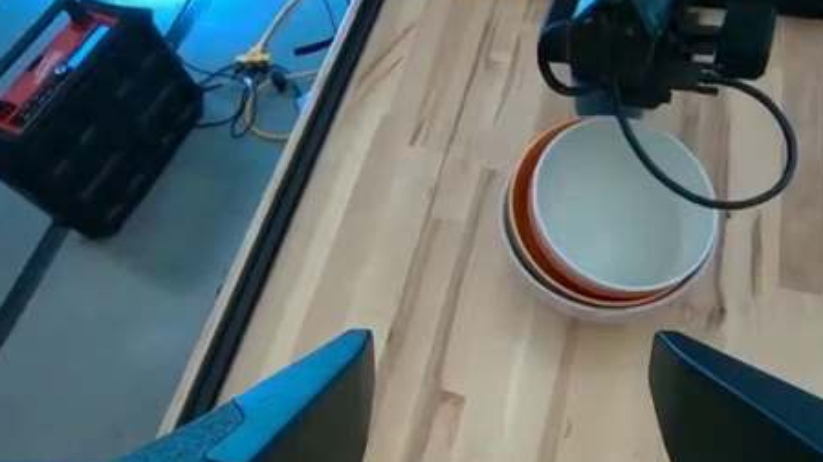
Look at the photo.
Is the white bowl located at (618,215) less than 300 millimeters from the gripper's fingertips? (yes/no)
No
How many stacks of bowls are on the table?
There is one stack of bowls.
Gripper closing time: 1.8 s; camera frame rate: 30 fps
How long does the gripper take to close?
1.8 seconds
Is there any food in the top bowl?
No, the top bowl is empty.
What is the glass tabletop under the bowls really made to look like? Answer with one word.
Wood
